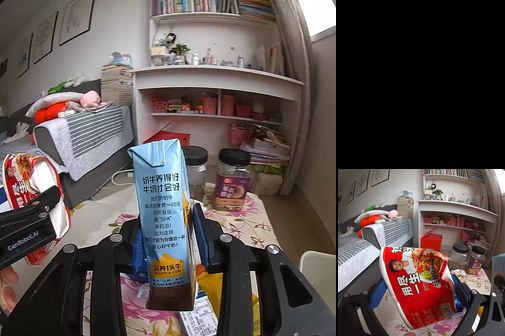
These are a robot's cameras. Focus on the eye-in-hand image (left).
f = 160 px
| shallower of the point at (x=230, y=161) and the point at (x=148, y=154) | the point at (x=148, y=154) |
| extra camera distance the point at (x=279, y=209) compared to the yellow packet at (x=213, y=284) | 54.5 cm |
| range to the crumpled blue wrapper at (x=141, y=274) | 24.9 cm |
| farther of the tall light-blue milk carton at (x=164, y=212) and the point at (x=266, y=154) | the point at (x=266, y=154) |
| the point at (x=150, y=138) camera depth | 111.4 cm |
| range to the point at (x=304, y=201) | 70.3 cm |
